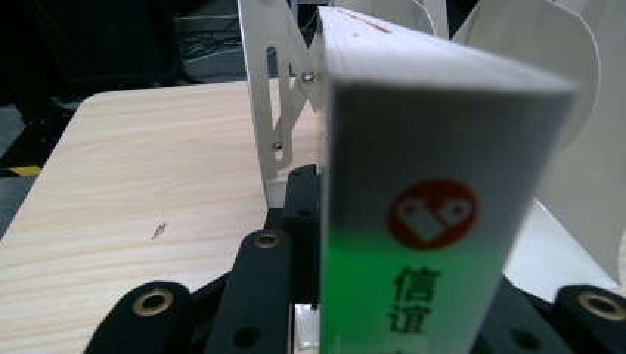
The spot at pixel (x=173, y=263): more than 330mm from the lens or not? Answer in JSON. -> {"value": false}
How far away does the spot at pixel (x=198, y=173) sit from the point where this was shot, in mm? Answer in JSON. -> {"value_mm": 280}
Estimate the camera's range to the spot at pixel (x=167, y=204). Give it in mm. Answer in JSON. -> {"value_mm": 254}
